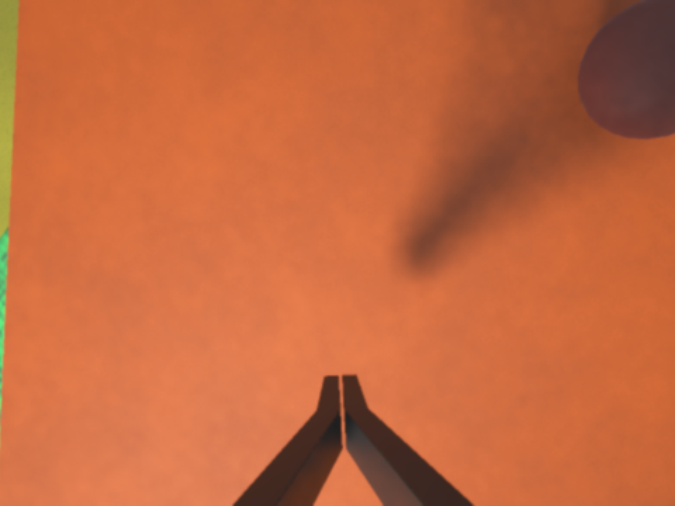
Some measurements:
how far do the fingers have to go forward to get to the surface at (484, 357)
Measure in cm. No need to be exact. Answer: The approach depth from the fingertips to the surface at (484, 357) is about 3 cm.
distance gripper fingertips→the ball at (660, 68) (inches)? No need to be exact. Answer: The Euclidean distance from the gripper fingertips to the ball at (660, 68) is 5 in.
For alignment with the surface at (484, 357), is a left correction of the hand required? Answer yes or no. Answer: No.
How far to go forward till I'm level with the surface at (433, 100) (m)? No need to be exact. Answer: Ignoring sideways offset, the surface at (433, 100) is ahead of the fingertips along the approach axis by 0.03 m.
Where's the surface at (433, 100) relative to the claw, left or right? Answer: The surface at (433, 100) is positioned to the gripper's right.
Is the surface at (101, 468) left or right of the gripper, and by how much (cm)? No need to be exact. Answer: Compared with the fingertips, the surface at (101, 468) sits off to the side by 11 cm to the left.
